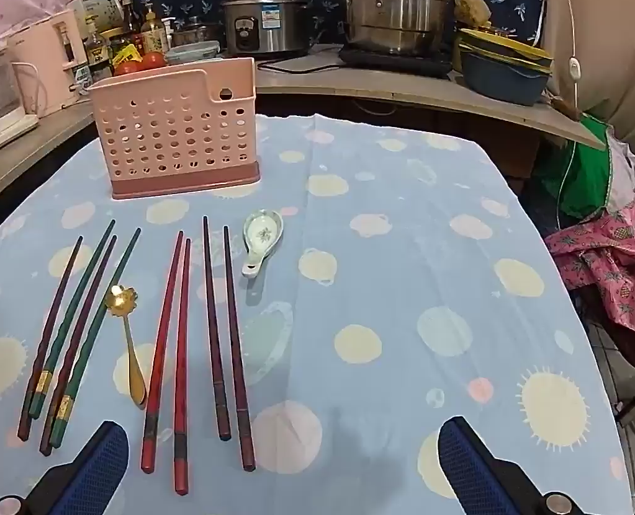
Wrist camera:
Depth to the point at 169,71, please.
It's about 0.400 m away.
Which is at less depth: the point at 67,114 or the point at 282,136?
I'd say the point at 282,136.
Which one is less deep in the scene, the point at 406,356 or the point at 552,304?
the point at 406,356
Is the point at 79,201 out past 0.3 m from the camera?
yes
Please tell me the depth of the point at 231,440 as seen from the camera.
The depth is 0.212 m.
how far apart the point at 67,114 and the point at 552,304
Somewhere around 0.908 m.
